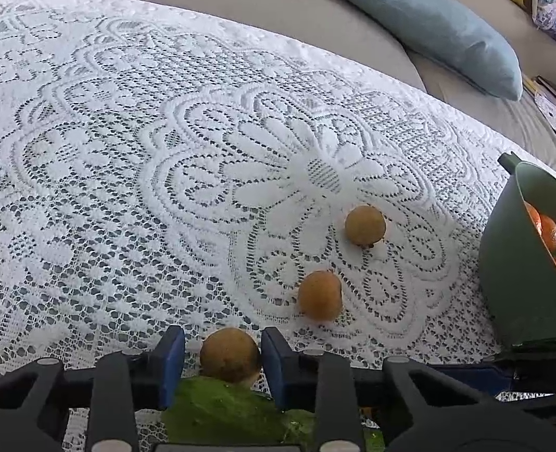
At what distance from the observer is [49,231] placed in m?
0.18

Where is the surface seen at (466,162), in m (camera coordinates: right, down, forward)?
(0.228, -0.077, 0.425)

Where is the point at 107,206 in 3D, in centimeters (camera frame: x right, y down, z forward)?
(-9.4, -1.2, 20.0)

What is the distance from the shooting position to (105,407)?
6.8 centimetres

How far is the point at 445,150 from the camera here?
0.42 m

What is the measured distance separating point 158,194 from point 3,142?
0.11 m

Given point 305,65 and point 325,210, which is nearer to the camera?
point 325,210

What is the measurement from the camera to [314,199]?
26.5 cm

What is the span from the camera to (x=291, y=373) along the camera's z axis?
0.11 m

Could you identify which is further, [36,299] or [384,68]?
[384,68]

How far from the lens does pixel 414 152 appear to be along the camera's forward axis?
37.9 centimetres

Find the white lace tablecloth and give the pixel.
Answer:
[27,168]

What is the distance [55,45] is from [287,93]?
225mm

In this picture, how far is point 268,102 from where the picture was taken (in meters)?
0.33

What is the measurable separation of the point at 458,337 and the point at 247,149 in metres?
0.20

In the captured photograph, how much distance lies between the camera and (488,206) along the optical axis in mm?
377

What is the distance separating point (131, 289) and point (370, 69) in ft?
1.51

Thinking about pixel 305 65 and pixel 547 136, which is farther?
pixel 547 136
